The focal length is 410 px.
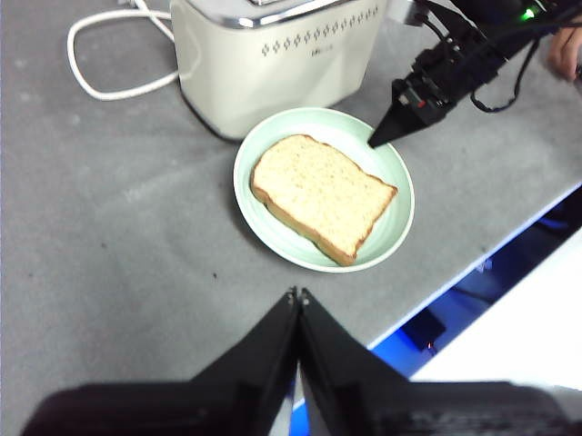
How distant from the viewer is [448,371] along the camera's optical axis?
418mm

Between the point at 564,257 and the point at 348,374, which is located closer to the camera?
the point at 348,374

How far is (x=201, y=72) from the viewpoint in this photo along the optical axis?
0.47 m

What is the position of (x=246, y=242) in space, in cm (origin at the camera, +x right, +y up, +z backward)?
(-5.8, -2.7, -46.8)

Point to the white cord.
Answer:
(72, 54)

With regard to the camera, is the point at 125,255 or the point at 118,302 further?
the point at 125,255

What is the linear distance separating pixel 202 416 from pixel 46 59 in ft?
2.25

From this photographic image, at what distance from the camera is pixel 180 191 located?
19.51 inches

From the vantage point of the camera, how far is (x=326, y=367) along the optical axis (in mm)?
83

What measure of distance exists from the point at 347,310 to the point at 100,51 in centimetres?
51.5

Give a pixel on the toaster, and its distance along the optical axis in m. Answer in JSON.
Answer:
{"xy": [272, 54], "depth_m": 0.436}

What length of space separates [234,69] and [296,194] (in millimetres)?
150

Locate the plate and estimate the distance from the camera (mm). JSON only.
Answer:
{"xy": [391, 227], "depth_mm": 475}

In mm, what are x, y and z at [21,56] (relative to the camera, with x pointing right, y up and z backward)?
(-391, 229, -585)

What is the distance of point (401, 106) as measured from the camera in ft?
1.51

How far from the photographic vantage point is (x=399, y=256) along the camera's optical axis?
48.0cm

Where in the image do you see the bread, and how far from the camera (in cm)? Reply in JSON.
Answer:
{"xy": [320, 193], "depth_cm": 47.5}

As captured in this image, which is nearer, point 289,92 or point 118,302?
point 118,302

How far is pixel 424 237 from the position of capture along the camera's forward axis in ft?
1.64

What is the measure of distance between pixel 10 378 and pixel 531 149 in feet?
2.26

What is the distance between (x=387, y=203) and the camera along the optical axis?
19.29 inches
